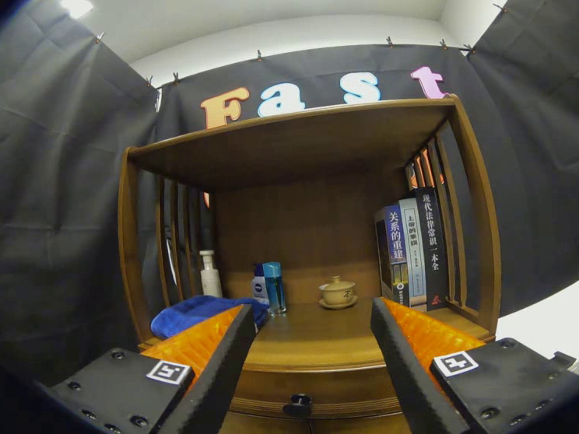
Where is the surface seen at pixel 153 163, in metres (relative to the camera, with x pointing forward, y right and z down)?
(0.446, -0.272, -0.116)

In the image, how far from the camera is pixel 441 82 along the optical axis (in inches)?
37.78

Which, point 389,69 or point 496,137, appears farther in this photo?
point 389,69

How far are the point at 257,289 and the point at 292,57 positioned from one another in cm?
137.9

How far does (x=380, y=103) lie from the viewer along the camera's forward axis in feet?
1.01

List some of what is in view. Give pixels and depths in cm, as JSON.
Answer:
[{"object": "saucer", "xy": [338, 306], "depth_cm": 53.4}, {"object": "white pump bottle", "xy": [208, 275], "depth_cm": 57.3}, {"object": "wooden cabinet", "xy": [303, 177], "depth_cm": 66.2}, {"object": "blue bottle", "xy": [273, 286], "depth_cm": 55.5}, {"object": "folded blue cloth", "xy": [193, 311], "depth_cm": 42.8}]

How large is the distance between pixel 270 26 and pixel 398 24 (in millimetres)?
996

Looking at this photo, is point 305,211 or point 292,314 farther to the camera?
point 305,211

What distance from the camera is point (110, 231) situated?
2.822 ft

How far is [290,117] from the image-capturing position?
13.31 inches

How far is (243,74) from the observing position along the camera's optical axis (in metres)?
1.25

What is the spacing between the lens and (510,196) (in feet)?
2.64

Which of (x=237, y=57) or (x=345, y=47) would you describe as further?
(x=237, y=57)

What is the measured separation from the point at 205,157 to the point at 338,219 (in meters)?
0.38

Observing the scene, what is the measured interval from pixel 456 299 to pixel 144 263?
113.5cm

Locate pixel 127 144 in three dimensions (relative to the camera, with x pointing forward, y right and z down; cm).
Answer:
(104.9, -82.9, -40.1)

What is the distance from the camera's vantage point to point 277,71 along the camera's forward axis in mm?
1193

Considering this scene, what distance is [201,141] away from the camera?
38.3cm
